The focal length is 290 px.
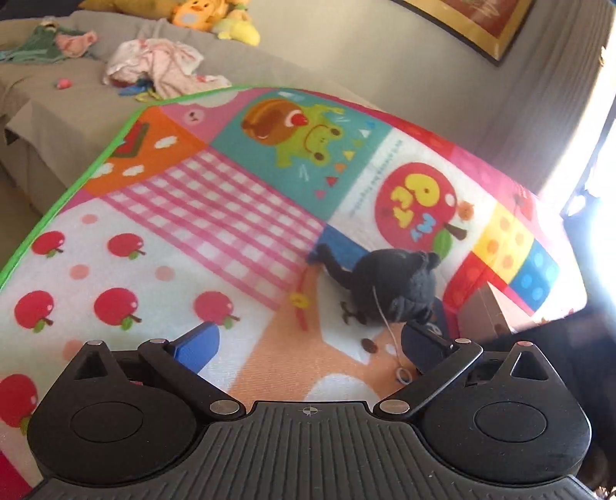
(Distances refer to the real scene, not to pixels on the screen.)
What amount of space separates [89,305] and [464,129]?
1.329 m

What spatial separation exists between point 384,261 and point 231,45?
108.8 centimetres

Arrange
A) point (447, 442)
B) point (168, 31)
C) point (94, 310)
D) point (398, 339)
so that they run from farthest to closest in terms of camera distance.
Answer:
point (168, 31) > point (398, 339) > point (94, 310) > point (447, 442)

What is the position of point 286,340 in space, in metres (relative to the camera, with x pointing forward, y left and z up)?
(0.195, 0.015, -0.061)

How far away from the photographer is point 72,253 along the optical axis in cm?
15.1

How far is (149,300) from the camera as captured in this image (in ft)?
0.534

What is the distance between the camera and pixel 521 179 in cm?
63.2

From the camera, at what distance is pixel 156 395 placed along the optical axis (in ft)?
0.197

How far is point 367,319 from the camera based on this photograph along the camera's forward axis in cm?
26.1

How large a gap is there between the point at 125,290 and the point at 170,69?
859 millimetres

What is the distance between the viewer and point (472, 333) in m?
0.299

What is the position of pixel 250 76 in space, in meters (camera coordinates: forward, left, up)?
(0.888, 0.209, 0.645)

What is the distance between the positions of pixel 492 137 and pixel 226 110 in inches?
41.19

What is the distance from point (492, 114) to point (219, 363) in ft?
4.428

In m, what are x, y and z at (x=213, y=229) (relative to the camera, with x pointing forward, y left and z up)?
(0.257, 0.088, 0.023)

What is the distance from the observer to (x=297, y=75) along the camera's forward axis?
0.889 m

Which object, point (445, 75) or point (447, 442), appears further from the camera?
point (445, 75)

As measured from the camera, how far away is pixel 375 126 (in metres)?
0.393

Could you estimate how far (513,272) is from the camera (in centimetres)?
38.0

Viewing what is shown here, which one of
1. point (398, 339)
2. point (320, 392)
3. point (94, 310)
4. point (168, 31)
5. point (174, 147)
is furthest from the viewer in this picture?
point (168, 31)

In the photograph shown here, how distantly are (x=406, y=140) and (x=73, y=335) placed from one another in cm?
44.4

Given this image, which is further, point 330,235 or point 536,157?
point 536,157

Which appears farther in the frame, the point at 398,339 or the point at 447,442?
the point at 398,339
